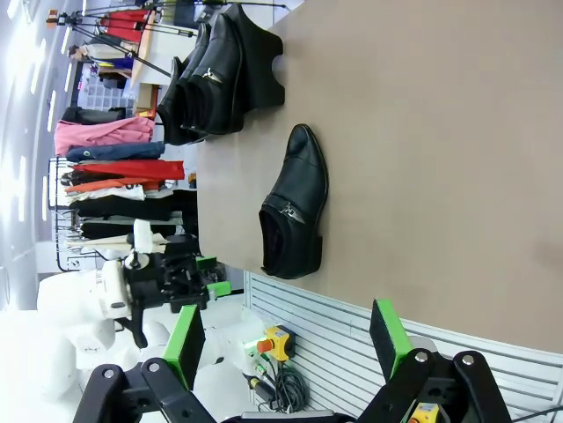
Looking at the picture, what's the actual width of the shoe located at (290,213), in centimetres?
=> 10.1 cm wide.
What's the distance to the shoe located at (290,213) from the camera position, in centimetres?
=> The shoe located at (290,213) sits about 52.2 cm away.
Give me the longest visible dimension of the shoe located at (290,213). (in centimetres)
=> Probably 27.4 cm.
